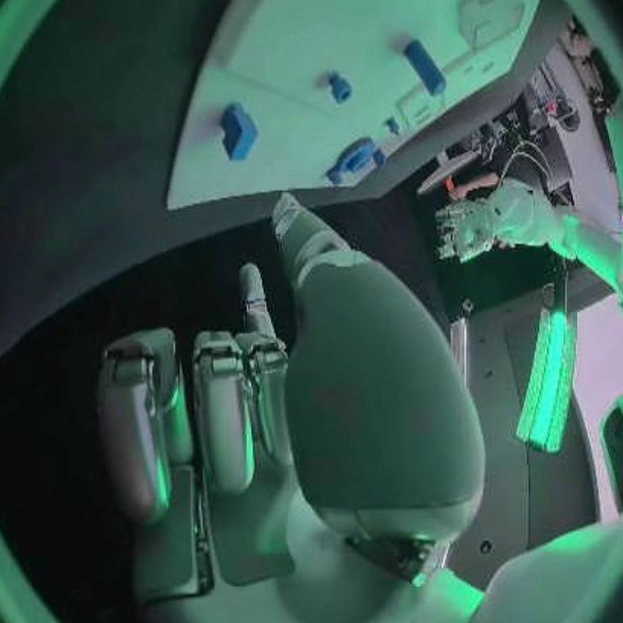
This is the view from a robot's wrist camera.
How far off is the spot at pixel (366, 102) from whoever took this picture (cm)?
16.7 cm.
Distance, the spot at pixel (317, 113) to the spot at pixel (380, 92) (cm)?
7.5 cm.
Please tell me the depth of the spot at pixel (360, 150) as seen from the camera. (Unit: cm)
24.3 cm.
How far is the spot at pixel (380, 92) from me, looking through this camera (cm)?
15.7 cm.
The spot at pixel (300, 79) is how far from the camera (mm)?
102 mm.
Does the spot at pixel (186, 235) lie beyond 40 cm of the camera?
No.
